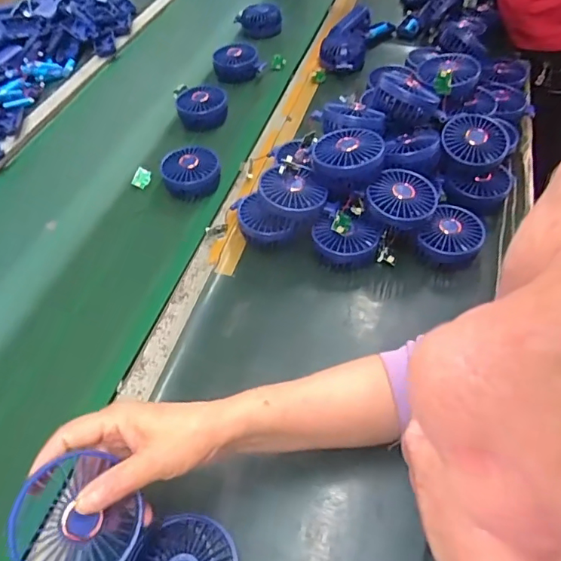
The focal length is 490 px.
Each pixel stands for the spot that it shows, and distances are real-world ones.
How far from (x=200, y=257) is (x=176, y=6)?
3.640 ft

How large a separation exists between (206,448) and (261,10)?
0.942 m

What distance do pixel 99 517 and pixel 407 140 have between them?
1.845 ft

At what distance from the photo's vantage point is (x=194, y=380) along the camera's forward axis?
1.803 feet

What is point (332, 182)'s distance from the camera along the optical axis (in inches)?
24.28

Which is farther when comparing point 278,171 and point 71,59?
point 71,59

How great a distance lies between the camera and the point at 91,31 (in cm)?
103.1

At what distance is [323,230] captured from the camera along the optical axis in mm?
622

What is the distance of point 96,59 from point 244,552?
3.163ft

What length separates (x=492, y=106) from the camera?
71.8cm

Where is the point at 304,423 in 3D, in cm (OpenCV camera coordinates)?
(2.0, 12.0, 41.4)

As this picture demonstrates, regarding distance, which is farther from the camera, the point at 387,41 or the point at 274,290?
the point at 387,41

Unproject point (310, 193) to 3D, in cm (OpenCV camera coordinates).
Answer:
(3.8, -11.0, 62.1)

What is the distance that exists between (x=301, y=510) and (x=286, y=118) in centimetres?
62.9

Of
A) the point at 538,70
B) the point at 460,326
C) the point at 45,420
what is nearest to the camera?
the point at 460,326

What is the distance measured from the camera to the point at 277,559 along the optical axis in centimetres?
43.8

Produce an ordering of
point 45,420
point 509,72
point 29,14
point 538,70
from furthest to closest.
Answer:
point 29,14
point 538,70
point 509,72
point 45,420

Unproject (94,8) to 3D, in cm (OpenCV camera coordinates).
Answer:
(-40.6, -59.5, 108.8)

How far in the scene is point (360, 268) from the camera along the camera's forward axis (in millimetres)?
647

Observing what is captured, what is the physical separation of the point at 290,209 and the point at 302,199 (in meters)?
0.024

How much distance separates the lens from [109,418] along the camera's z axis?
1.206ft

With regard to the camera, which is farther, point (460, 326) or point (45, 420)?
point (45, 420)

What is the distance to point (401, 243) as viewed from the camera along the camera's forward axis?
2.143ft
